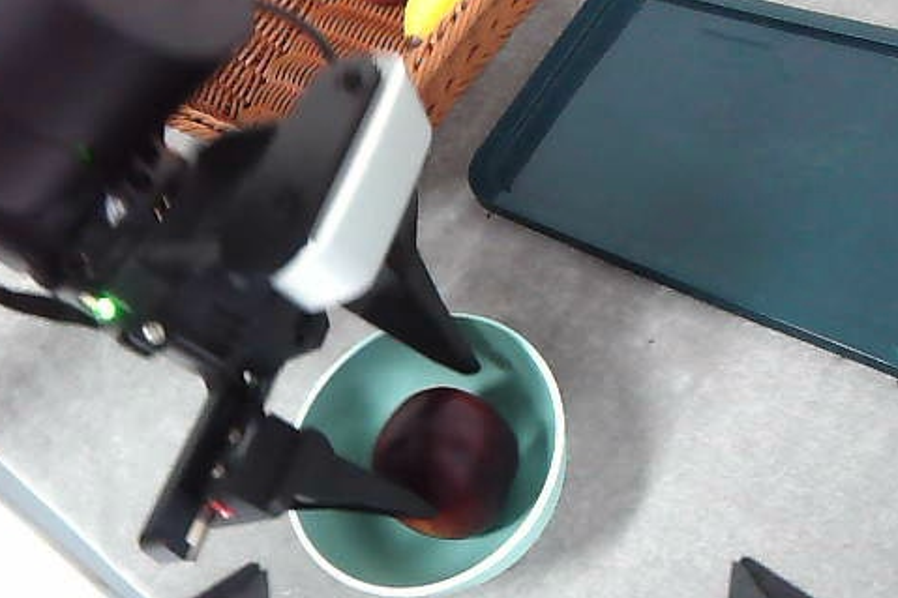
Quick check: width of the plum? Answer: about 0.059 meters
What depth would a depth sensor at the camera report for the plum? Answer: about 0.324 meters
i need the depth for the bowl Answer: about 0.364 meters
